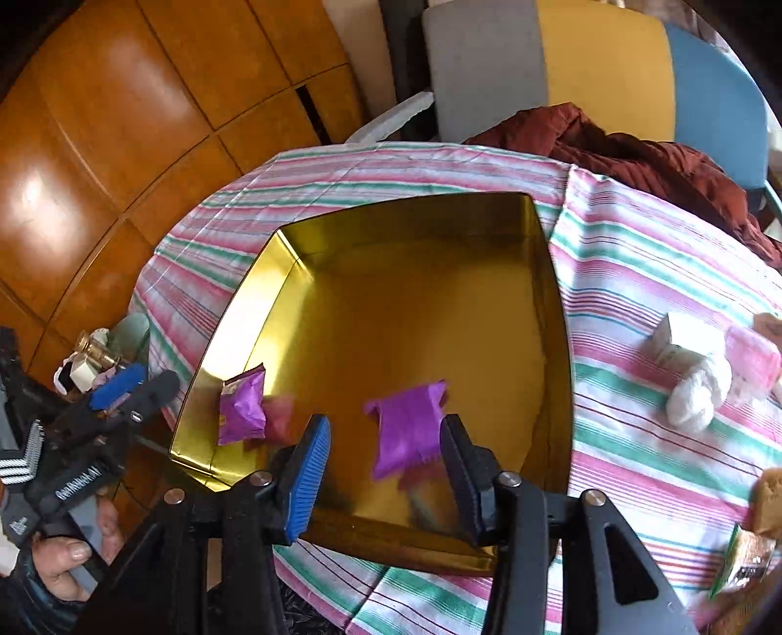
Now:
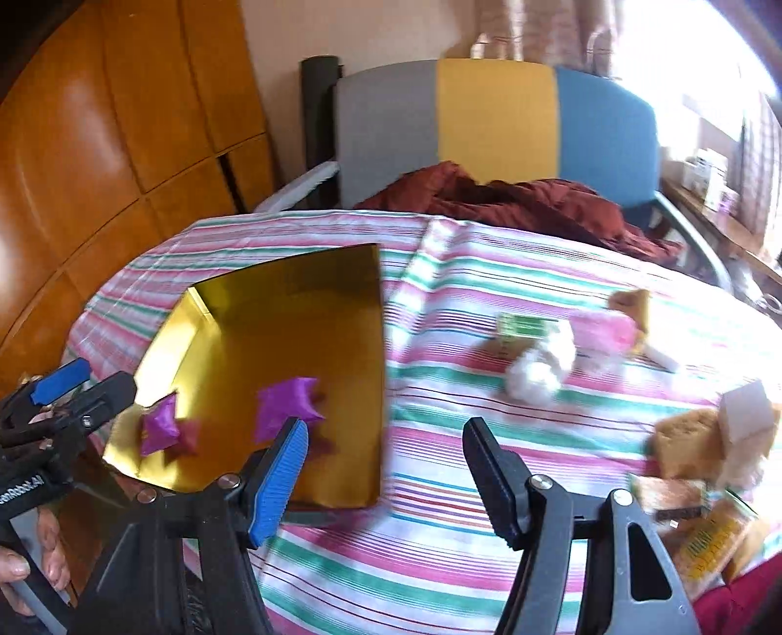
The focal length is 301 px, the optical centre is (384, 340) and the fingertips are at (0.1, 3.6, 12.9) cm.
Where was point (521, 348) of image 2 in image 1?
[688, 363]
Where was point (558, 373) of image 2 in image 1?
[716, 402]
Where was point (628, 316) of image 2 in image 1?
[778, 351]
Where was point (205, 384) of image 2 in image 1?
[296, 348]
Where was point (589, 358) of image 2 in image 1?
[733, 383]
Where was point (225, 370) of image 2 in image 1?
[320, 332]
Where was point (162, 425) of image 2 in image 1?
[245, 413]
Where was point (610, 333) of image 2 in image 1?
[762, 366]
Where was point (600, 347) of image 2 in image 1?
[751, 378]
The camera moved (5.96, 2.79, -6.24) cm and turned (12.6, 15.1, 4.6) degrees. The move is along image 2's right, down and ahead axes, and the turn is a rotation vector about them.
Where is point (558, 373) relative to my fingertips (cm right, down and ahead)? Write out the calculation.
In image 1: (716, 402)
Lens distortion: too large to triangulate
Depth by eye ≈ 21.5 cm
Right of the camera ≈ 14.2 cm
Down from the camera ≈ 2.6 cm
From the fingertips = (right, down, depth) − fingertips = (14.2, 2.6, 21.5) − (0.1, 3.6, 12.9) = (14.1, -1.0, 8.6) cm
Would closing now pinch that exact spot? no
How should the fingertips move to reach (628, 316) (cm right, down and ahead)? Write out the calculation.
In image 1: (778, 351)
Lens distortion: too large to triangulate
Depth by eye ≈ 19.8 cm
Right of the camera ≈ 21.3 cm
Down from the camera ≈ -2.1 cm
From the fingertips = (right, down, depth) − fingertips = (21.3, -2.1, 19.8) − (0.1, 3.6, 12.9) = (21.2, -5.7, 6.9) cm
Would closing now pinch that exact spot? no
